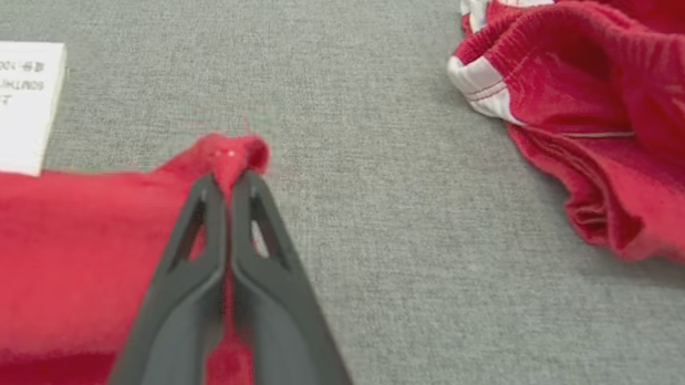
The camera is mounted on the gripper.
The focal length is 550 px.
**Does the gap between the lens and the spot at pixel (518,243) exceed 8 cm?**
yes

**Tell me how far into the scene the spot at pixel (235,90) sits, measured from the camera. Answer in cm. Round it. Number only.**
22

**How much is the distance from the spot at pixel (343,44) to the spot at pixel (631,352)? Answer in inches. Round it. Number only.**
6

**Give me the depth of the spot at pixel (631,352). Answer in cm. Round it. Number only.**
18

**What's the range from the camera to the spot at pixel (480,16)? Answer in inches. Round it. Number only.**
10

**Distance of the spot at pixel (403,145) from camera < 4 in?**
no

